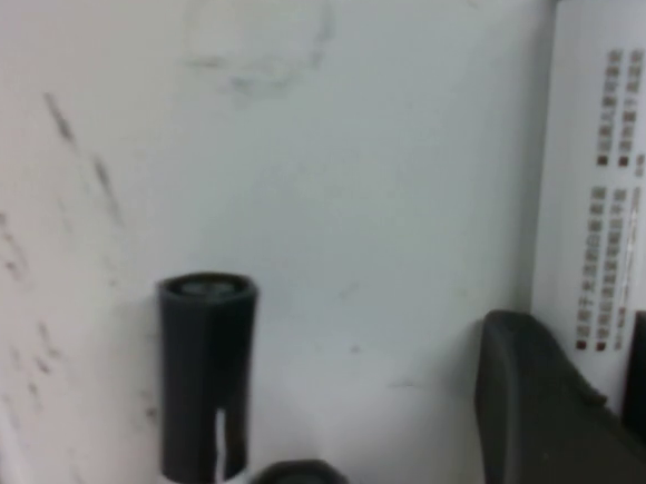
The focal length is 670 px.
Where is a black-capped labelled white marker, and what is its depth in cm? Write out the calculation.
Location: (206, 308)
Edges: (163, 378), (248, 378)
Apparent size = 248 - 163 = 85 px
True size ~ 1.3 cm
Depth = focal length * true size / apparent size = 670 * 1.3 / 85 = 10.2 cm
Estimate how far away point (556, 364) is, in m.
0.093
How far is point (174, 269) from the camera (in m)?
0.111
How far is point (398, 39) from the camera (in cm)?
10.5
